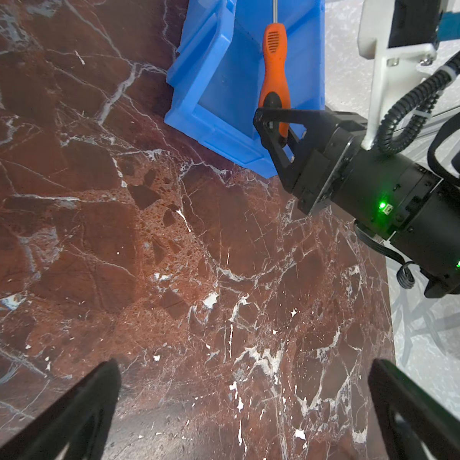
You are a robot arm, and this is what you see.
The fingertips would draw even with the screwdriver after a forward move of 0.215 meters.
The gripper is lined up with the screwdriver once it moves 0.031 meters to the right and 0.127 meters up.
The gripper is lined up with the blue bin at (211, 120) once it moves 0.030 meters to the left and 0.062 meters up.
